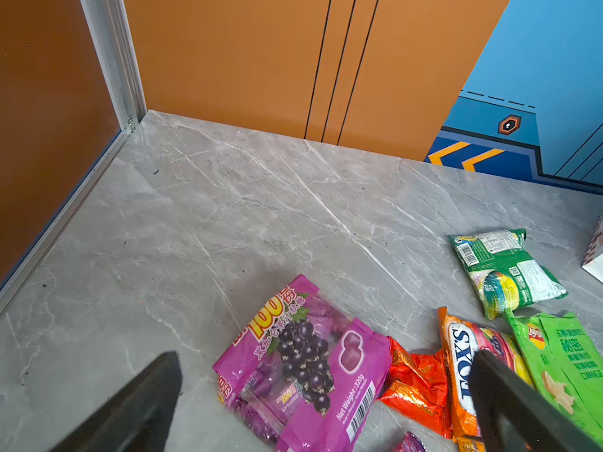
Query: Test item: indicate whether the purple grape packet seen at (307, 370) is located left or right of the gripper.
Result: left
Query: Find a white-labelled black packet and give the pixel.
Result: not found
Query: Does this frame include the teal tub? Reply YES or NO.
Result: NO
